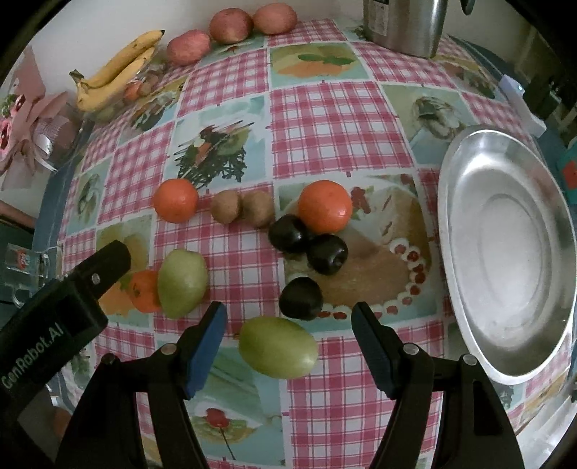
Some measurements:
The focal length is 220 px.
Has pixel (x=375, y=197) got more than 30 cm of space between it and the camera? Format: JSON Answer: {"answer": false}
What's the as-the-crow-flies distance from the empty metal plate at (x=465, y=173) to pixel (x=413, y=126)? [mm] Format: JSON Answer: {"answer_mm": 67}
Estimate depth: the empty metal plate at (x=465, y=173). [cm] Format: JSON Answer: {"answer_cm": 14}
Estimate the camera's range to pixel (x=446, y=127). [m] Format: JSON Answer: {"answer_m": 0.16}
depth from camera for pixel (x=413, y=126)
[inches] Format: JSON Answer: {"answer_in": 6}
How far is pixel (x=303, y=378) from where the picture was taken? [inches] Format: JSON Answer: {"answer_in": 5}
